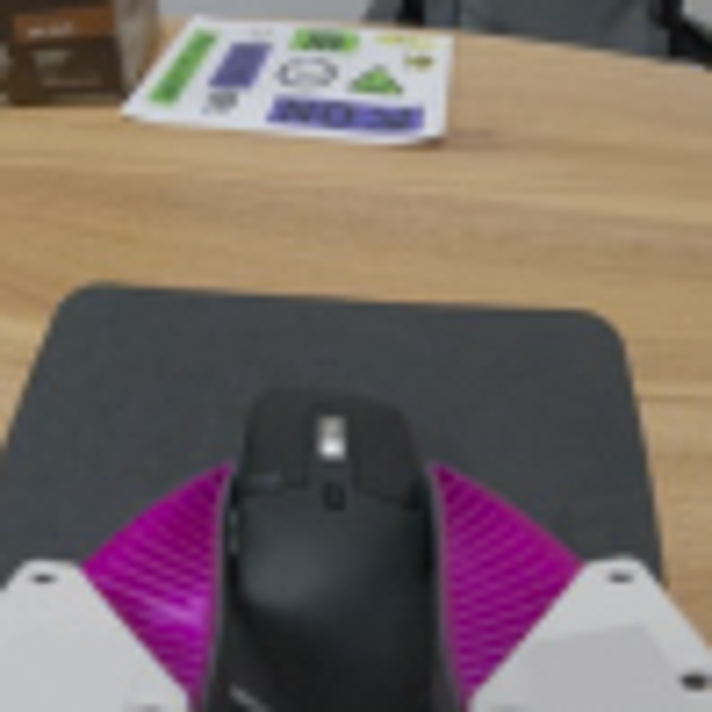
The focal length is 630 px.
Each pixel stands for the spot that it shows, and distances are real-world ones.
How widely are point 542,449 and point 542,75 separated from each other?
0.943 feet

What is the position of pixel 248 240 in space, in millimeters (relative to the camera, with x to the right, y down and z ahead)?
(-53, -55, 301)

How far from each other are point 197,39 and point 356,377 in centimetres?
30.9

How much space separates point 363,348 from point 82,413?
120 millimetres

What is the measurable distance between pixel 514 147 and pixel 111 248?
9.22 inches

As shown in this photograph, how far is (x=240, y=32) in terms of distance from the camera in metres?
0.422

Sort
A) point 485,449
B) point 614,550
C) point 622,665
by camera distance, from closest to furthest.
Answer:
point 622,665
point 614,550
point 485,449

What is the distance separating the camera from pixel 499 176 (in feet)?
1.096

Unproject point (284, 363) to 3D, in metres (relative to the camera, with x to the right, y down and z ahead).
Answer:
(-0.030, 0.003, 0.260)

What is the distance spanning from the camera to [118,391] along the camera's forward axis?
24.8 cm

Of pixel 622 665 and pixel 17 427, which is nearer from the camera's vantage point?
pixel 622 665

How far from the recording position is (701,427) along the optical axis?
9.66 inches

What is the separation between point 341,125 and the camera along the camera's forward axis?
13.87 inches

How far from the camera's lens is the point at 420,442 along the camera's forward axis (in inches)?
9.50

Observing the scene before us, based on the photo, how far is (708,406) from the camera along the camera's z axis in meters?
0.251

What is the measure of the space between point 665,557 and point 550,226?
17.8cm

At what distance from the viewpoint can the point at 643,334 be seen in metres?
0.274

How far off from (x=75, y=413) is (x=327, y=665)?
0.163m

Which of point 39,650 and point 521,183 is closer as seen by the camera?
point 39,650

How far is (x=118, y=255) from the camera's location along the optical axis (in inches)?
11.50

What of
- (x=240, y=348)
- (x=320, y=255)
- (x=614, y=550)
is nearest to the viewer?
(x=614, y=550)

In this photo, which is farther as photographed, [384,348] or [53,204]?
[53,204]

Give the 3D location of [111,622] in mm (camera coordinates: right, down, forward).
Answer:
(-39, 45, 91)
